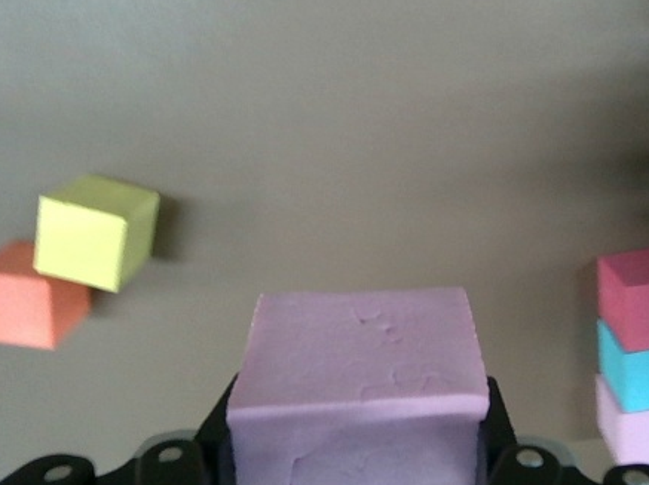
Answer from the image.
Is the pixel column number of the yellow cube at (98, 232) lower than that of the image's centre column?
yes

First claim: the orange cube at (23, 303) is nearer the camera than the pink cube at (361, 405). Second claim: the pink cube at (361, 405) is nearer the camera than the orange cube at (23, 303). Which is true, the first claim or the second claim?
the second claim

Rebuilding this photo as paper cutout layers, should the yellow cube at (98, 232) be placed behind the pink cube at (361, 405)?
yes

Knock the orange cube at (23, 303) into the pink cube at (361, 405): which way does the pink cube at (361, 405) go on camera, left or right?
right

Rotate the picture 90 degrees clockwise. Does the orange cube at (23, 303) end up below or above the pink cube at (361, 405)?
above

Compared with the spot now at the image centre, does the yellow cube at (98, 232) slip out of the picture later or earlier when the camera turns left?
later

